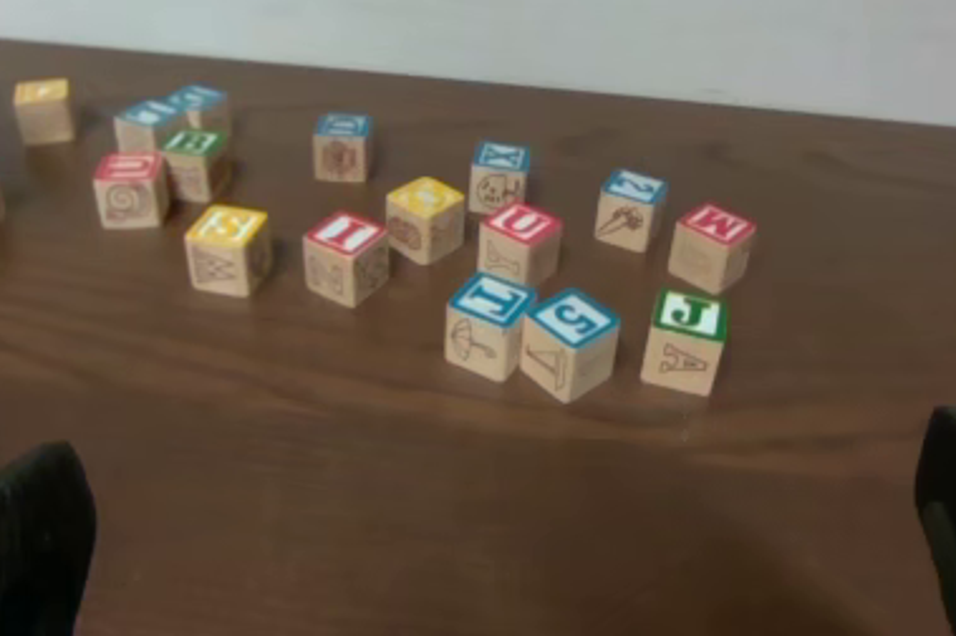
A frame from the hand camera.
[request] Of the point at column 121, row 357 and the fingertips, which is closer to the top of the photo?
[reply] The point at column 121, row 357 is closer to the top edge than the fingertips.
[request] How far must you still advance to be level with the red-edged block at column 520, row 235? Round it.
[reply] The red-edged block at column 520, row 235 is 28 cm ahead.
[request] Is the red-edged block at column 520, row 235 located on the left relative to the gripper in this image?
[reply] No
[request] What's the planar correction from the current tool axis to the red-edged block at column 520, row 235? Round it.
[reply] Shift 2 cm right and 11 cm down.
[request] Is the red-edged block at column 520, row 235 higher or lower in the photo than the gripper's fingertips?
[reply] The red-edged block at column 520, row 235 is higher in the photo.
